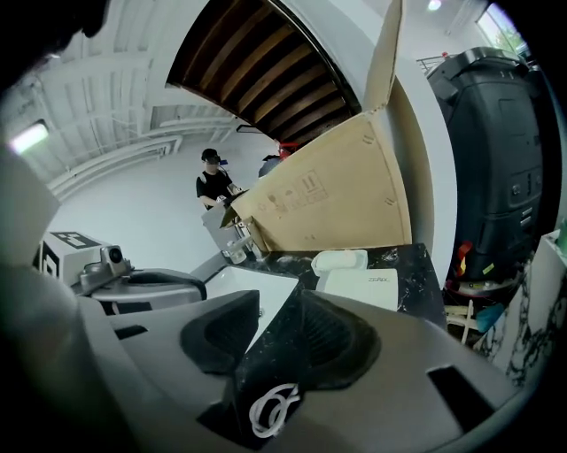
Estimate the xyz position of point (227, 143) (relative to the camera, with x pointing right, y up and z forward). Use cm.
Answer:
(-136.0, 198.7, 288.2)

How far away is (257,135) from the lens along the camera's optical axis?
3.50 meters

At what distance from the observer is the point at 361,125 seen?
0.17 metres

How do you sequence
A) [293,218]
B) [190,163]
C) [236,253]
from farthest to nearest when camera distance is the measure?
[190,163] → [236,253] → [293,218]

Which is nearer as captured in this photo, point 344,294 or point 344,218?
point 344,294

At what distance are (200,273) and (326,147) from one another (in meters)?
0.82

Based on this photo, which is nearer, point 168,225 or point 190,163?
point 168,225

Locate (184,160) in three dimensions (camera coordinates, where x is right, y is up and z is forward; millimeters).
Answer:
(-1952, 1272, 2181)

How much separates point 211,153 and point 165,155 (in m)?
1.46

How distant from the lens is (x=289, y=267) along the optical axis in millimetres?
402

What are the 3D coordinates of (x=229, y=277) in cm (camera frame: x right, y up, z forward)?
(-22.9, -23.0, 53.1)

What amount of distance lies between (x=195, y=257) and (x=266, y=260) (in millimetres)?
2356

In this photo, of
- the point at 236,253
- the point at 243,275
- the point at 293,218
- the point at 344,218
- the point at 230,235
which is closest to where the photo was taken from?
the point at 344,218

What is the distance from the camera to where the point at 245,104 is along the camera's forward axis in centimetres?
142.0

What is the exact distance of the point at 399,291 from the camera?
17.3cm

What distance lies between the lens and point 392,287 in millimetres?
131

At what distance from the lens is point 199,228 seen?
91.18 inches

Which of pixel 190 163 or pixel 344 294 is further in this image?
pixel 190 163

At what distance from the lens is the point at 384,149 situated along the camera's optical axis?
17.6 cm

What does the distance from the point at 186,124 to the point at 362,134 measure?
278.5 centimetres

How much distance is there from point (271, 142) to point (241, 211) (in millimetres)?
4225

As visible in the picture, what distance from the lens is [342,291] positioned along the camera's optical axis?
0.16 metres

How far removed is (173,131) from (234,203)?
94.83 inches
